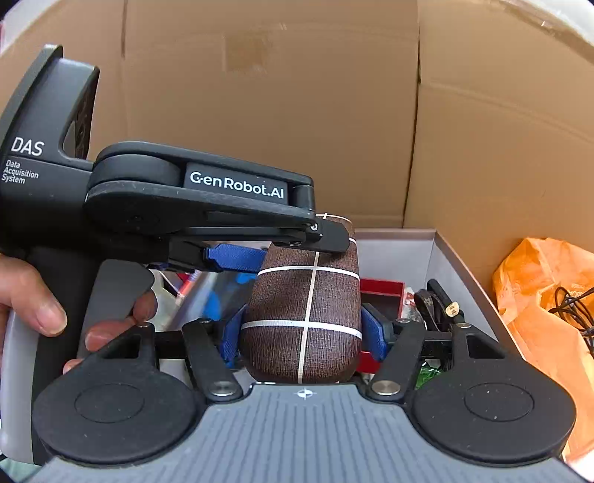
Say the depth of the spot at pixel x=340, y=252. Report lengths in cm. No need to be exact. 14 centimeters
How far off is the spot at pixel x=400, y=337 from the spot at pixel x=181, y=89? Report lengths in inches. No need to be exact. 12 inches
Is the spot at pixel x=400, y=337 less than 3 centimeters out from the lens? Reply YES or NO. NO
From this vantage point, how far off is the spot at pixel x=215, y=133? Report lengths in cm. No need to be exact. 28 centimeters
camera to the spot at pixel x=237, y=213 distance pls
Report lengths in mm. 83 millimeters
